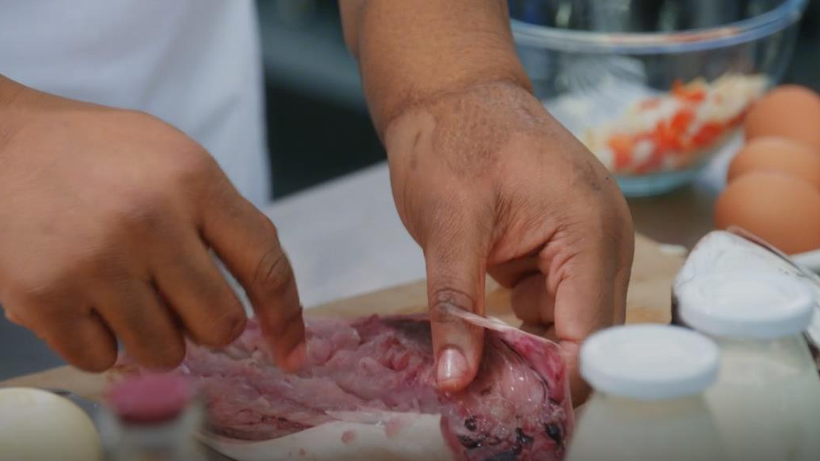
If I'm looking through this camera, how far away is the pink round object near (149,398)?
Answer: 47.7 centimeters
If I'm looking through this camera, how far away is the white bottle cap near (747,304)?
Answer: 56.7 centimeters
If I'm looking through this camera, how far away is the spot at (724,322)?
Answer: 56.1 centimeters
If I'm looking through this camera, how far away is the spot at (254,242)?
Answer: 73.6 centimeters
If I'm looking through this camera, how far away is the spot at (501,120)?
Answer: 84.6 centimeters
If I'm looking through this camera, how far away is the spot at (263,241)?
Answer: 73.9 centimeters
